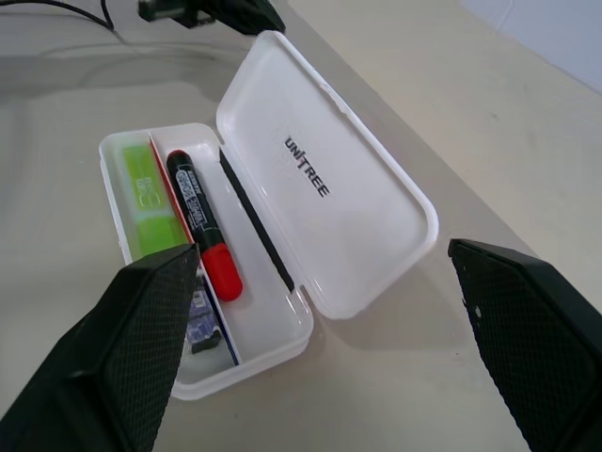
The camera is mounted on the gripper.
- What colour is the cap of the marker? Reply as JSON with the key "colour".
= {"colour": "red"}
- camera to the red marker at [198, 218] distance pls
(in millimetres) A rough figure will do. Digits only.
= 241
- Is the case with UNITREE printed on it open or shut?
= The case is open.
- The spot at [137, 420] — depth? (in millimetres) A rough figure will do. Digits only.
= 64
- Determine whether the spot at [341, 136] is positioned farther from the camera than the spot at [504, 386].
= Yes
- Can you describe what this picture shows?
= An open white pencil case holding a black marker with a red cap, a lime-green item and a few other things lies on a pale surface between two black gripper fingers.
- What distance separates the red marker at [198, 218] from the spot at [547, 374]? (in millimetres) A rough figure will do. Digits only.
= 209
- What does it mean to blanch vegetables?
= Boil them briefly, then cool them in ice water.
